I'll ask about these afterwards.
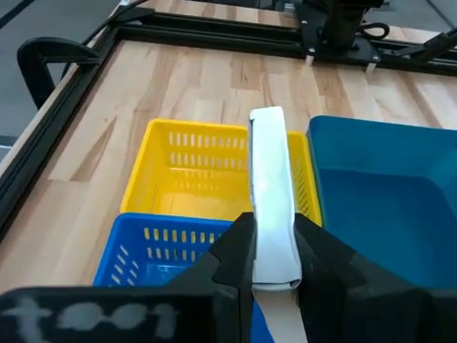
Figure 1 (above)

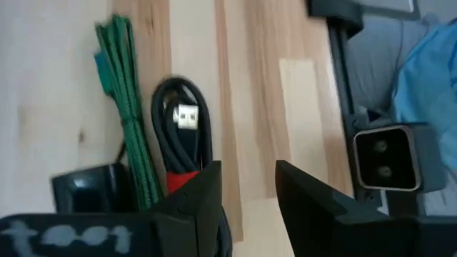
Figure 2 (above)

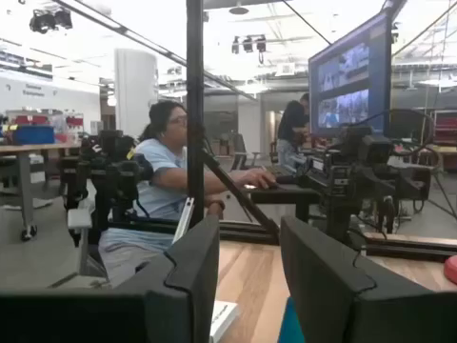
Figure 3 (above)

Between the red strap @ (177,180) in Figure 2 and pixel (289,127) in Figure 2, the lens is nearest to the red strap @ (177,180) in Figure 2.
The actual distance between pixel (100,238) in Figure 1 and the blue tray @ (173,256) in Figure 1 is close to 3.1in.
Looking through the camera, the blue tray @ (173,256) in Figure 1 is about 10.2in away.
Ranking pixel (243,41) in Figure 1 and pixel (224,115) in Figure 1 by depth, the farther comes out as pixel (243,41) in Figure 1.
